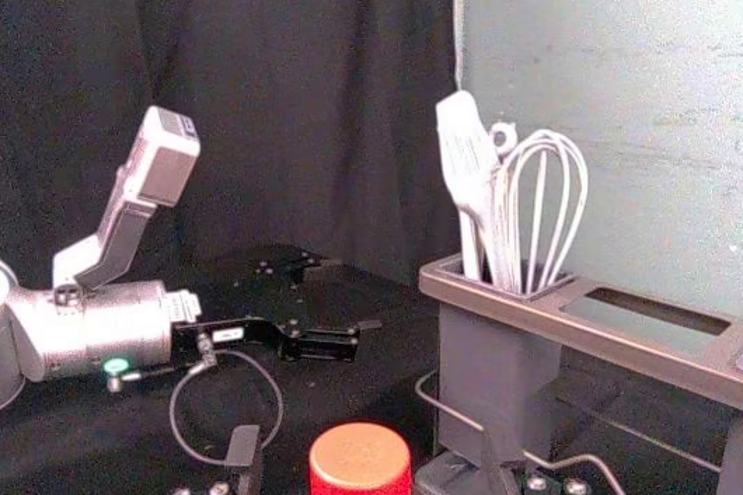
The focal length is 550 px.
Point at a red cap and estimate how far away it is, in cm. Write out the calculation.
Pixel: (362, 491)
Opposite edges: (310, 487), (412, 487)
Apparent size = 412 - 310 = 102 px
Actual size ≈ 2.9 cm
Depth = focal length * actual size / apparent size = 550 * 2.9 / 102 = 15.6 cm
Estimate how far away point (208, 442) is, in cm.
43.2
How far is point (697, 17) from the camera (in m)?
0.668
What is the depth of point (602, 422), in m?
0.443
